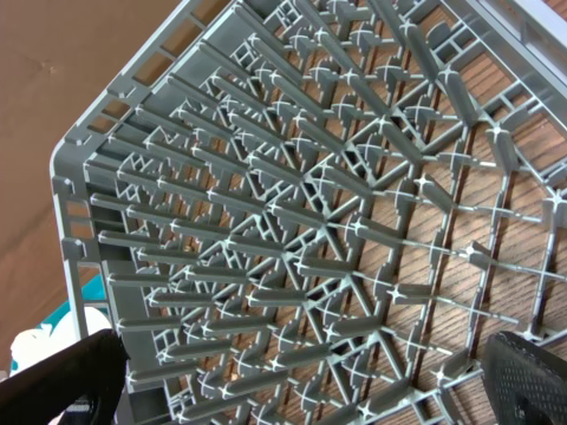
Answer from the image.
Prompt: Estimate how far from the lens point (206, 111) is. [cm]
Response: 47.5 centimetres.

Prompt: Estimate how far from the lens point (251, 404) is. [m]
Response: 0.370 metres.

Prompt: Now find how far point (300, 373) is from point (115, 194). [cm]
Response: 36.4 centimetres.

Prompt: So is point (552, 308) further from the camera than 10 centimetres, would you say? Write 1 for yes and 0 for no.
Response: 1

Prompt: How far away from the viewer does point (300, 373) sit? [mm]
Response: 349 millimetres.

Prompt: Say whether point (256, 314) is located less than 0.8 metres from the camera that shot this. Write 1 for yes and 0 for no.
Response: 1

